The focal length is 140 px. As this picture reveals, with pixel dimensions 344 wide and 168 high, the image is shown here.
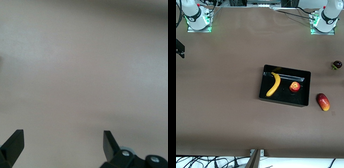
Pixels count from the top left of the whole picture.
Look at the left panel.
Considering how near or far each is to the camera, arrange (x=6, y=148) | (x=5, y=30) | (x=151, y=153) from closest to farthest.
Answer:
(x=6, y=148) < (x=5, y=30) < (x=151, y=153)

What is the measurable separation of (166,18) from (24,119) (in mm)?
747

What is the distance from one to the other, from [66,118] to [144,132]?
0.35 metres

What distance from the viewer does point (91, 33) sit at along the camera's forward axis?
57.6cm

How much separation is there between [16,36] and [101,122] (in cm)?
52.5

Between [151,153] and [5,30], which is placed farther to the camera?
[151,153]

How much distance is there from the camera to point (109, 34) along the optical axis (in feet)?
1.90

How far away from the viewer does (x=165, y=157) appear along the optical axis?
621 millimetres

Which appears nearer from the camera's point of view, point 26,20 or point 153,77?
point 26,20

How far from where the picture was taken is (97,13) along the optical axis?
1.878ft

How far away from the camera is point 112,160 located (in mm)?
102

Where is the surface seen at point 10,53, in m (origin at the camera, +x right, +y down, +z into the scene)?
(-0.318, -0.134, 0.563)

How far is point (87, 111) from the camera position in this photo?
1.950 ft

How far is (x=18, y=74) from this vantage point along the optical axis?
570 mm

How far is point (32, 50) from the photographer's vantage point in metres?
0.57

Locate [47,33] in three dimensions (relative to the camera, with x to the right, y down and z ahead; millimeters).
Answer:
(-158, -216, 566)

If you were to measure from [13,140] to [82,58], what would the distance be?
0.49 m

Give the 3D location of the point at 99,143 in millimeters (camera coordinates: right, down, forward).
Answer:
(70, 267, 605)

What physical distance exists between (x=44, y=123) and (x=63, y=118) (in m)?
0.09

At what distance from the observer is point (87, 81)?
58.7 cm

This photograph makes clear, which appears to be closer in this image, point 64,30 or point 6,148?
point 6,148

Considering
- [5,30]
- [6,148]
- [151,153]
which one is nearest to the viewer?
[6,148]

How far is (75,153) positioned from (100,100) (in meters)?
0.27
